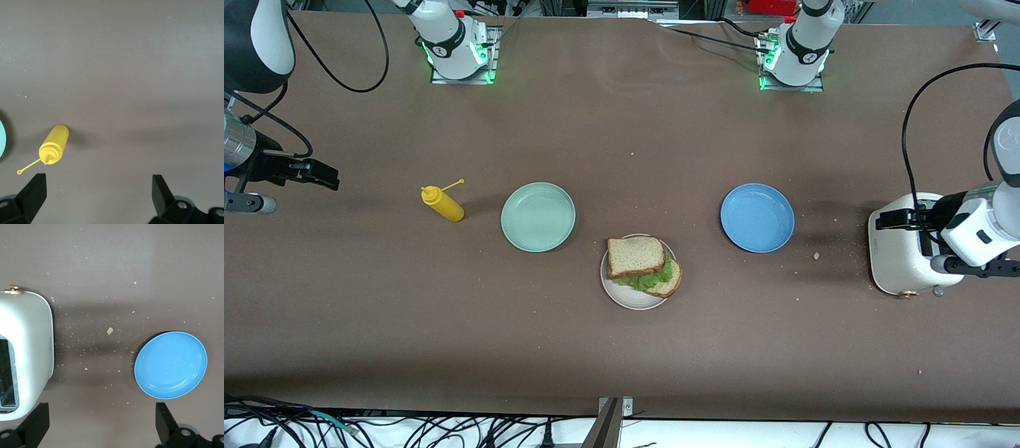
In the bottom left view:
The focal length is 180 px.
Lateral offset direction of the white toaster at x=6, y=359 relative to the TCP: left or right? Answer in a sentence. With the gripper as reference, the white toaster at x=6, y=359 sits to the left.
Please estimate how far the blue plate at x=172, y=364 lies ahead of the gripper tips along its pointing axis. A rough figure will do. Answer in a sentence. Depth-wise, along the approach, the blue plate at x=172, y=364 lies in front of the fingers by 13 inches.
Teleop check — nudging the hand 14 inches forward, would it still be short of the white toaster at x=6, y=359? Nope
